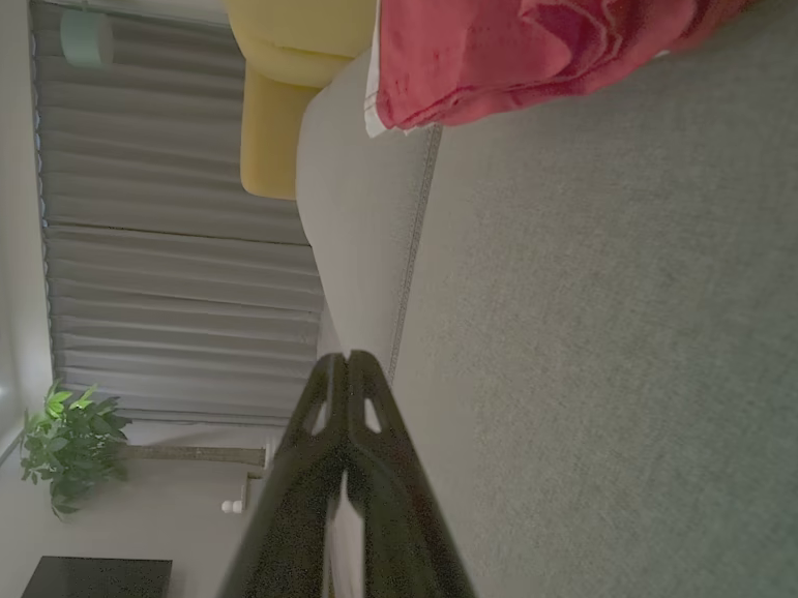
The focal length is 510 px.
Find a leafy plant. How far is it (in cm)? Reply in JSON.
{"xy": [71, 443], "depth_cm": 342.4}
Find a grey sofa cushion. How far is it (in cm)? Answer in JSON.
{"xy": [370, 217], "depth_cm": 68.6}
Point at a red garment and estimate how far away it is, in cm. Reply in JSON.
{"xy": [535, 0], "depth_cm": 12.7}
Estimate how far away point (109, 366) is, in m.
3.99
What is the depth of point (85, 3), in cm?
297.9
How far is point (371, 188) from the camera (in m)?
0.70
